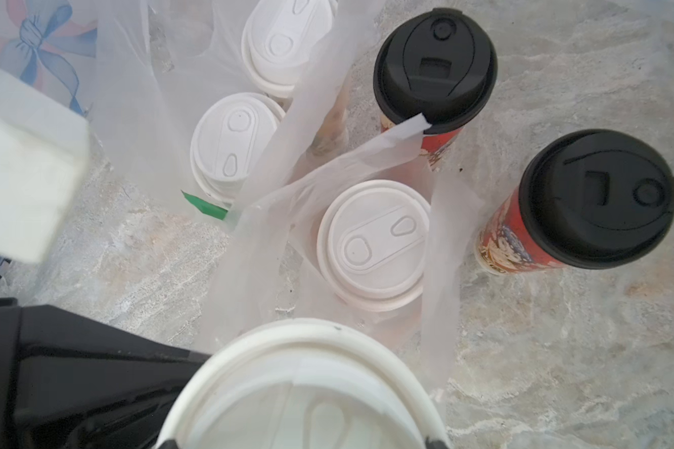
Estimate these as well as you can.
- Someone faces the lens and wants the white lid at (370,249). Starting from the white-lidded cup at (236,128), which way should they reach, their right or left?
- left
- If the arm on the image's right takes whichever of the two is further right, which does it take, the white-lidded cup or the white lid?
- the white lid
